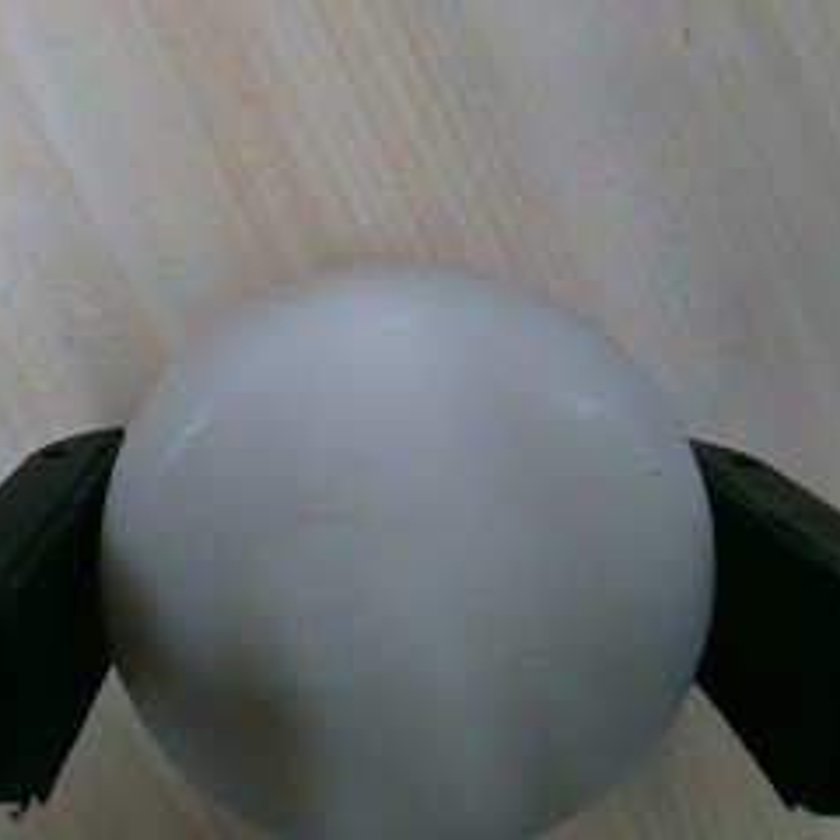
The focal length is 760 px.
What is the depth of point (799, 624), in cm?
7.0
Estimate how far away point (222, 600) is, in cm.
7.2
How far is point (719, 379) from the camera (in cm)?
11.0
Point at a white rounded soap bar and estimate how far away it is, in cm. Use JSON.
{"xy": [407, 565], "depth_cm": 6.9}
